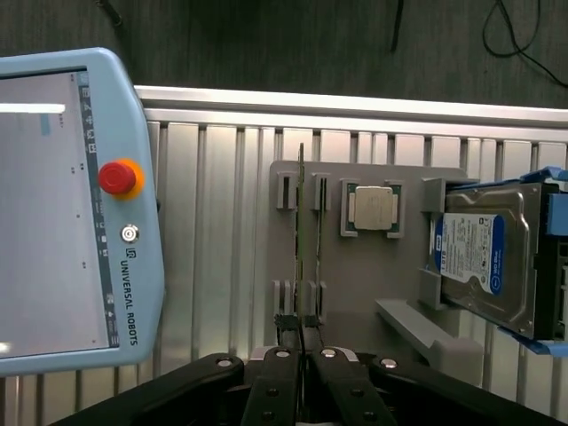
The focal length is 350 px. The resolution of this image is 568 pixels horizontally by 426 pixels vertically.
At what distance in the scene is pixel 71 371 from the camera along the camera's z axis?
1.189 ft

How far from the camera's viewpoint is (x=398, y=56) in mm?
1216

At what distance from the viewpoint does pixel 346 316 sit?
1.196 ft

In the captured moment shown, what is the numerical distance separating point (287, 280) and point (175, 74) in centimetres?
104.5

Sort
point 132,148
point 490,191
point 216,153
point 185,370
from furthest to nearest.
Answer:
point 216,153, point 132,148, point 490,191, point 185,370

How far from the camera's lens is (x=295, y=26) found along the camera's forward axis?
1192 millimetres

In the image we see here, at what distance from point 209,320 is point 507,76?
4.547 ft

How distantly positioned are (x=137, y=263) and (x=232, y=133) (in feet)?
0.522

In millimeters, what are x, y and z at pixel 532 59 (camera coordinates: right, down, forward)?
(899, -571, 1248)

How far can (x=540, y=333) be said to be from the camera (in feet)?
0.722

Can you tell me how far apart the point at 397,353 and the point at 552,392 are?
187 millimetres

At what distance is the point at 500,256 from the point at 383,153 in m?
0.161

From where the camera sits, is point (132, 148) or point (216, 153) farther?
point (216, 153)

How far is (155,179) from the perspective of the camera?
0.359m

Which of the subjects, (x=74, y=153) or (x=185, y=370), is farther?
(x=74, y=153)

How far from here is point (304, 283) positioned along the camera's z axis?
35.9cm

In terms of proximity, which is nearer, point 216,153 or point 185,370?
point 185,370

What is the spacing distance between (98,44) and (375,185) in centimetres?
119.7

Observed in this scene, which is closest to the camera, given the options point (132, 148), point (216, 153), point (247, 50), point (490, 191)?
point (490, 191)

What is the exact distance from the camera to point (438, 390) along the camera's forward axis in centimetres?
8.7

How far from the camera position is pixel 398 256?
1.203 feet

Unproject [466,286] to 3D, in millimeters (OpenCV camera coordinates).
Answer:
(155, 58, 293)

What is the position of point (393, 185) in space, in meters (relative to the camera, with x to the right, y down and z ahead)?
(0.112, -0.032, 0.355)
